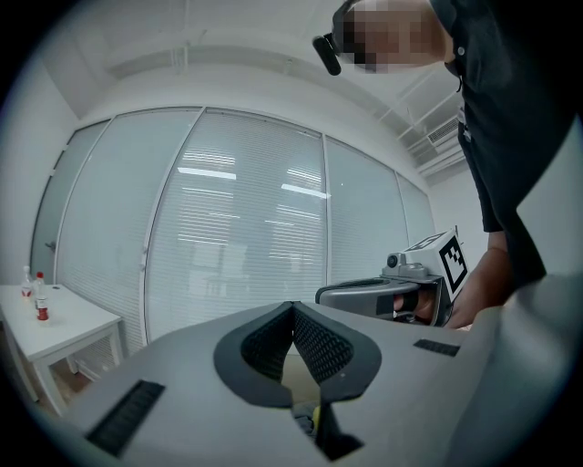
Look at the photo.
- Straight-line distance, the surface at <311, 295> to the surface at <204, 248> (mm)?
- Roughly 691 mm.
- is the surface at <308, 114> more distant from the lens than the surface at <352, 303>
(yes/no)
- yes
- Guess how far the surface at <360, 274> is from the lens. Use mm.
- Around 955 mm.
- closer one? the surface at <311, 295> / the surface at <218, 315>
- The surface at <218, 315> is nearer the lens.
